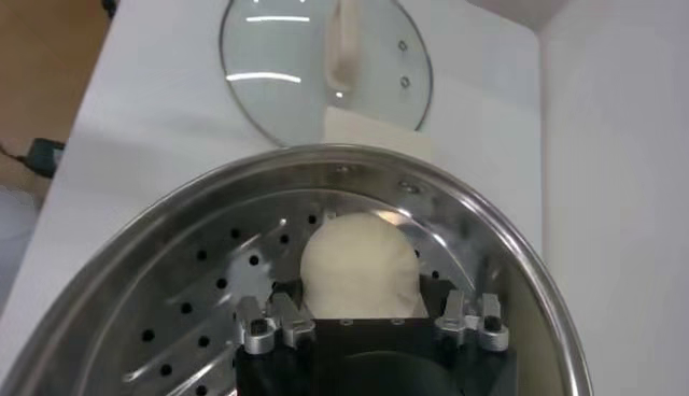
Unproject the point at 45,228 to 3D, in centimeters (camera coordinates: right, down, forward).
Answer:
(-28.7, 2.3, 33.4)

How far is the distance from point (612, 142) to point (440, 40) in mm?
275

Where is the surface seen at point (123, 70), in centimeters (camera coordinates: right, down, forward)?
(-24.8, -14.8, 38.9)

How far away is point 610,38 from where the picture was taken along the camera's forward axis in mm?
491

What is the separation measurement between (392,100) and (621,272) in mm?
349

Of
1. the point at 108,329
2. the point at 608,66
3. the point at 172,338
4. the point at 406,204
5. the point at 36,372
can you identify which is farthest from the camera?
the point at 608,66

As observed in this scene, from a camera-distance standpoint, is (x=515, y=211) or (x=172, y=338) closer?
(x=172, y=338)

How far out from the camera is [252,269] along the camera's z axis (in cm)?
24.9

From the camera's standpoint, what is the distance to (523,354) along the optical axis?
0.861 ft

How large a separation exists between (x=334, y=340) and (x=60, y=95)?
113.9 centimetres

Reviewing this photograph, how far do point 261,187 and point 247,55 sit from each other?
0.27 meters

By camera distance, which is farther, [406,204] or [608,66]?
[608,66]

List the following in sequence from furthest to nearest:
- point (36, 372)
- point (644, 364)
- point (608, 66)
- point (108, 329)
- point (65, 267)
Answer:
1. point (608, 66)
2. point (644, 364)
3. point (65, 267)
4. point (108, 329)
5. point (36, 372)

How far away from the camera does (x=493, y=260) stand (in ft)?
0.85

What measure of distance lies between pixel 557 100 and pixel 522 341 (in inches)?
17.35

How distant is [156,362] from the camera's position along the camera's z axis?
209mm

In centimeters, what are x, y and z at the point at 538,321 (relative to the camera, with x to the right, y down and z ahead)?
(13.4, 8.2, 24.6)

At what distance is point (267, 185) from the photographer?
236 millimetres

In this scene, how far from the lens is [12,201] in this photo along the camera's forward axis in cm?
75.9

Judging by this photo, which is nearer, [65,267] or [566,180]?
[65,267]

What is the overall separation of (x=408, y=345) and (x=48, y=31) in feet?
4.20

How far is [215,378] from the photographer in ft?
0.73

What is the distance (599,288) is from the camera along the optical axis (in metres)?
0.43
